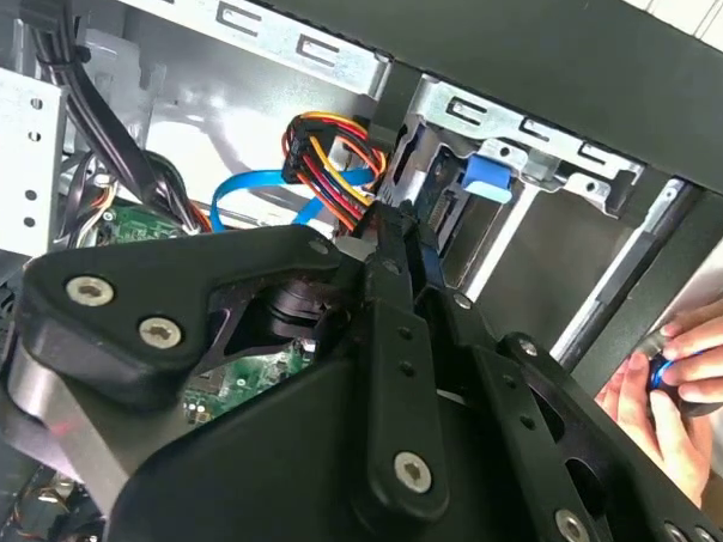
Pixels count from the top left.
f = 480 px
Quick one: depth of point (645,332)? about 0.181m
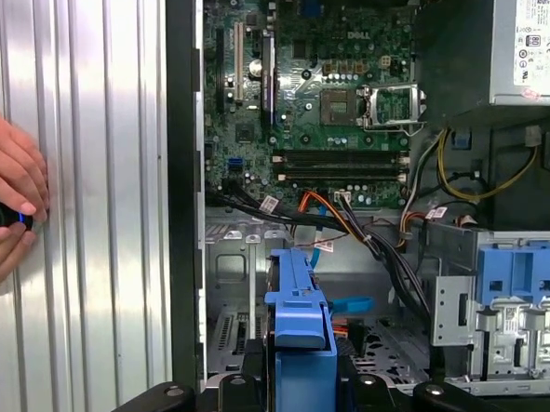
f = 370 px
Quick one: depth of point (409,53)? about 0.436m
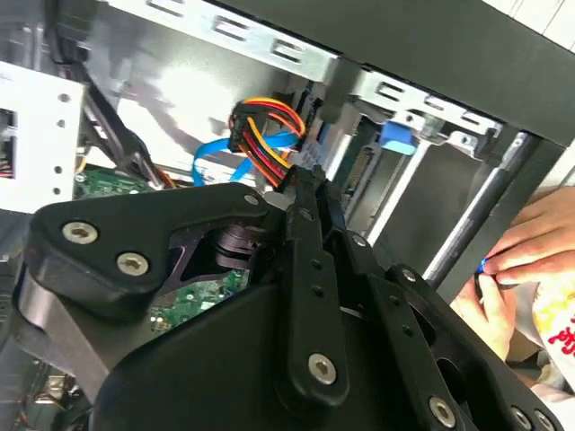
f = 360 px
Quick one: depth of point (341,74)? about 0.141m
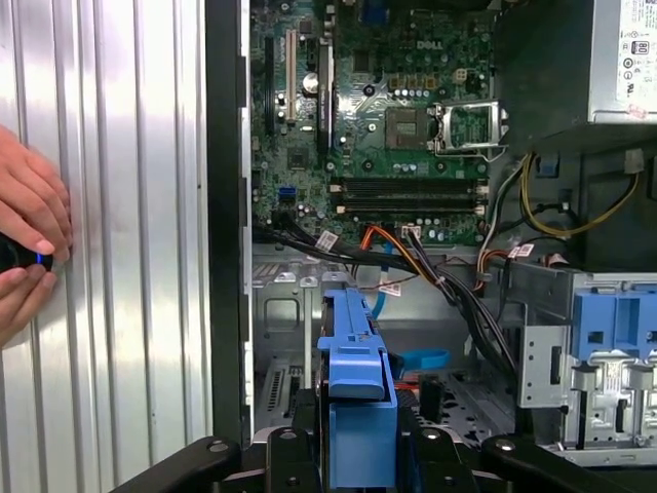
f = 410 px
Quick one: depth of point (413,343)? about 0.450m
